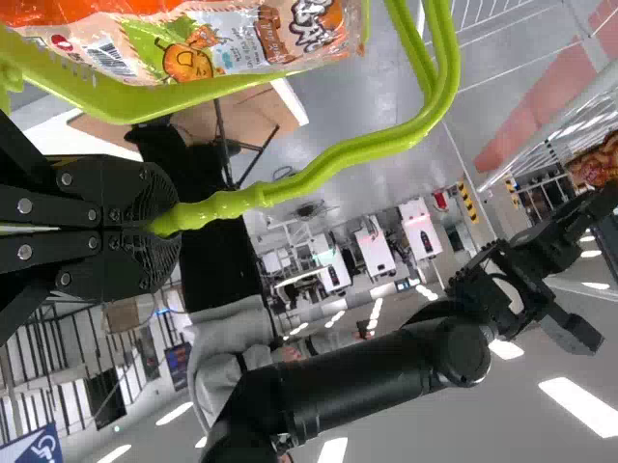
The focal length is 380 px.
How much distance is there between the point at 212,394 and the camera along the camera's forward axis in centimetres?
135.7

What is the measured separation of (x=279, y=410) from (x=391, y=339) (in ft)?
0.474

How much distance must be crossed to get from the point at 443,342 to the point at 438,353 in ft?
0.041

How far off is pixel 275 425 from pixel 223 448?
0.052 m

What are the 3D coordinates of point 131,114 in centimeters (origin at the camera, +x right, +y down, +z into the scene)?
(-15.3, -9.9, 32.7)

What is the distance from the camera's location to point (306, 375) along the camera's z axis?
39.5 cm

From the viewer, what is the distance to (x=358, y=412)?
1.284 feet

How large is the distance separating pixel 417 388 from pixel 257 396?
16.9 cm

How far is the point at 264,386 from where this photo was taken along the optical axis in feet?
1.294

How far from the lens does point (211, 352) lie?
1.460 meters

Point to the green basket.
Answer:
(106, 100)

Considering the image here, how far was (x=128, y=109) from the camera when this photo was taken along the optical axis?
325 millimetres

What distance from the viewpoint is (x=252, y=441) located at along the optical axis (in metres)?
0.359

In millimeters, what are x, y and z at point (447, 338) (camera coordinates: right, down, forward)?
(149, 118, 405)

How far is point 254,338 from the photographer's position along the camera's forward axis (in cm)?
152.1
